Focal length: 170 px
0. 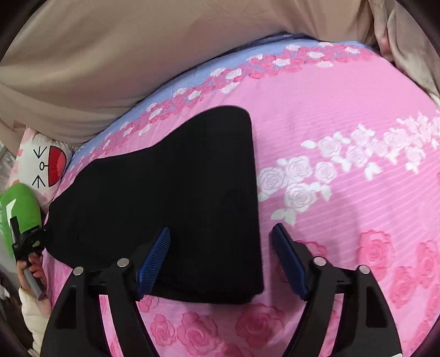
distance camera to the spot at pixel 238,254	11 centimeters
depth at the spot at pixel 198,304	11 centimeters
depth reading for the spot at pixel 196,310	11 centimeters
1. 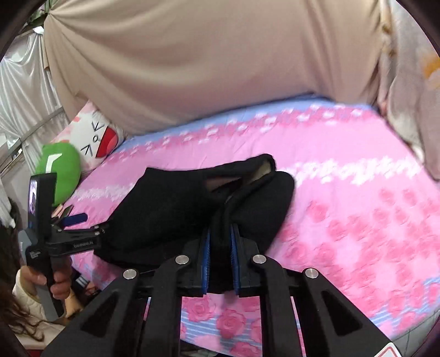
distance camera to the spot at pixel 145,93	57 centimeters
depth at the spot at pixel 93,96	64 centimeters
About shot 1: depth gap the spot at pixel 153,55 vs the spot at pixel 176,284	37 centimeters
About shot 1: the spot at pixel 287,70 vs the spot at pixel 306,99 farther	the spot at pixel 306,99
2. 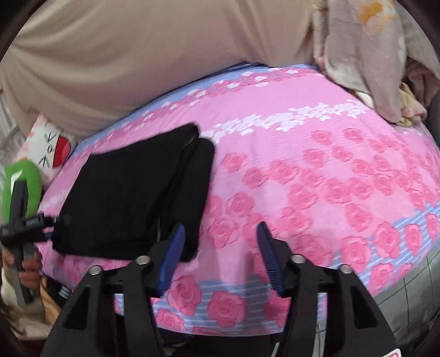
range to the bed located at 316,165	18 centimeters
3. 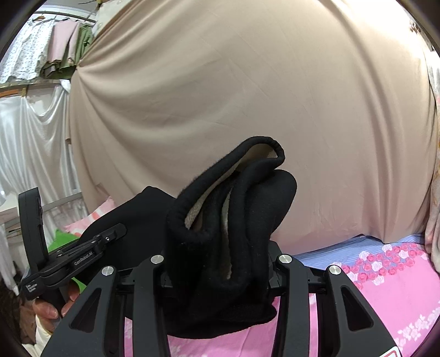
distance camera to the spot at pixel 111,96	44 centimeters
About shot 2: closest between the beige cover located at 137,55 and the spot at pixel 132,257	the spot at pixel 132,257
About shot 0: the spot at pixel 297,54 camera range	27 centimeters
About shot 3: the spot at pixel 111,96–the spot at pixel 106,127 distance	14 centimeters
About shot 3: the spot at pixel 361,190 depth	34 centimeters
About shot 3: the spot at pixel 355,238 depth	43 centimeters
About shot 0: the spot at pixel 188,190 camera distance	15 centimeters
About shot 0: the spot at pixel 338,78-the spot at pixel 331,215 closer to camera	the spot at pixel 331,215
